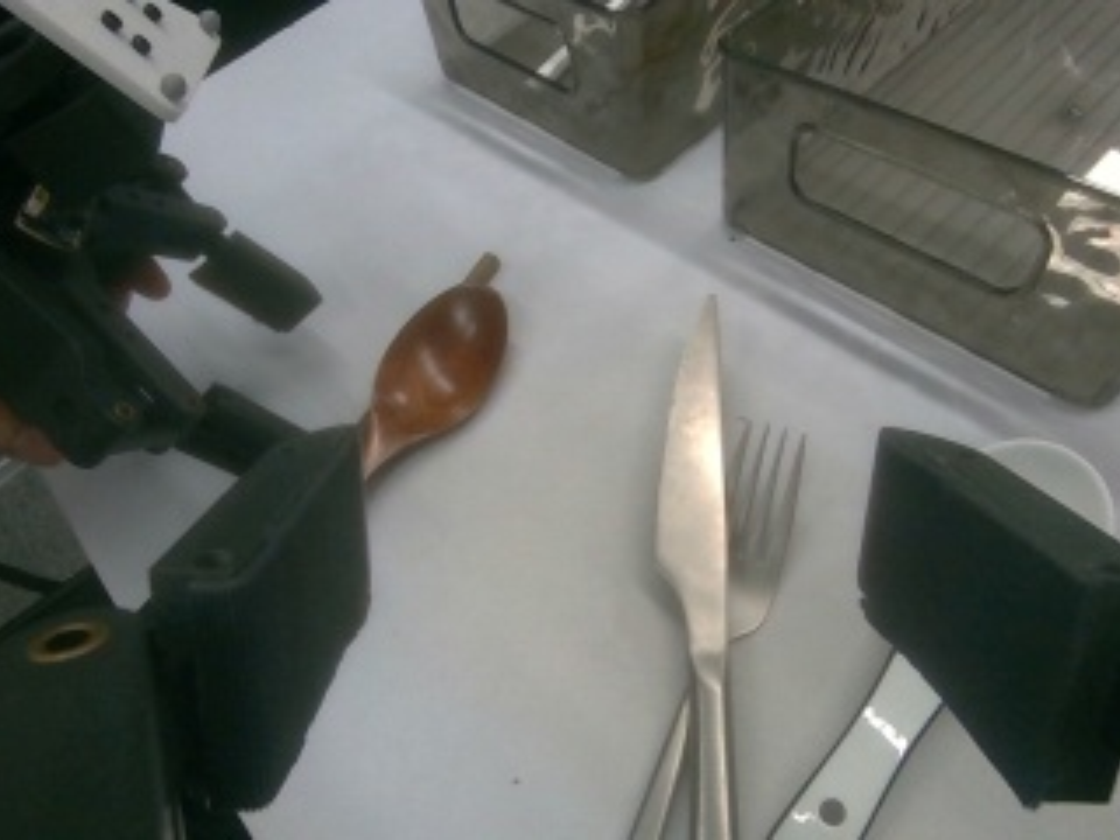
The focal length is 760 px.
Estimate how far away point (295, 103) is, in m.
0.416
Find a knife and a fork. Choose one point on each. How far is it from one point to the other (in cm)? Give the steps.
Knife: at (691, 481), depth ≈ 23.0 cm
Fork: at (761, 498), depth ≈ 24.1 cm
Difference in the image plane ≈ 2.5 cm
Depth difference = 24.1 − 23.0 = 1.1 cm
Distance = √(difference in the image plane² + depth difference²) = √(2.5² + 1.1²) = 2.7 cm
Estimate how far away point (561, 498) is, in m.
0.254
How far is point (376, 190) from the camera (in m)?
0.362
